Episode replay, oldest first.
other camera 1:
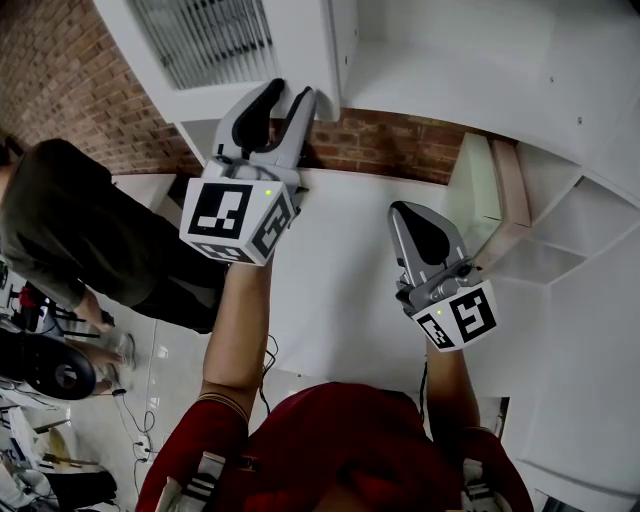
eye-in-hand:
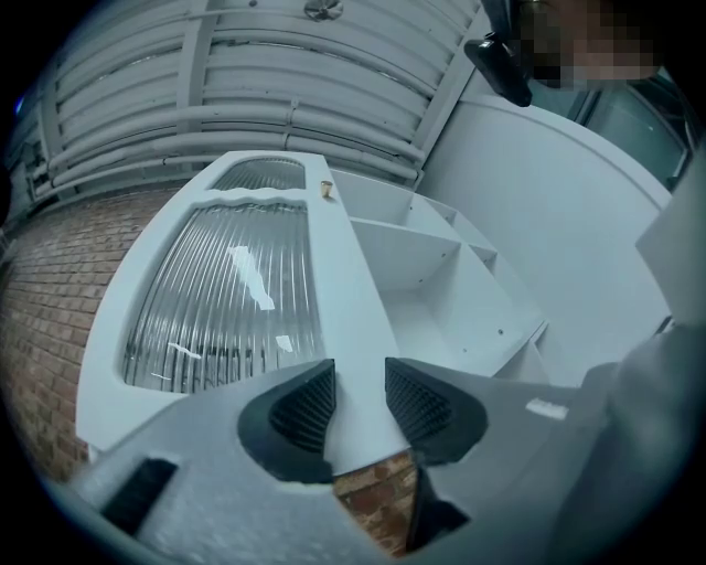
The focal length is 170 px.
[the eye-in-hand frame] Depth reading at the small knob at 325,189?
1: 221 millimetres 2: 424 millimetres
1
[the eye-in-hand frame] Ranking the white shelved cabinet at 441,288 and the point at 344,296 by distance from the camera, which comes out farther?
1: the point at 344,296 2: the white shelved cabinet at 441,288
2
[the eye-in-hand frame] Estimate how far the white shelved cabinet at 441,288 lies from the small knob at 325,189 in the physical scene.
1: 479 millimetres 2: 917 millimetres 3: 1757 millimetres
1
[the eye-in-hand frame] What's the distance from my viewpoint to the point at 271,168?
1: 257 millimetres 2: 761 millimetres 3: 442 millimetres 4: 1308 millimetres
1
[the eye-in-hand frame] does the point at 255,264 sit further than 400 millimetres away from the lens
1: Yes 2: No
2
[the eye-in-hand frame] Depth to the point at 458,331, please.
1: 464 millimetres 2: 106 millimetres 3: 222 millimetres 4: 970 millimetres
1
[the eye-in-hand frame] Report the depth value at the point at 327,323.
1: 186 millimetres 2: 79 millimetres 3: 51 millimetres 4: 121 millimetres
4
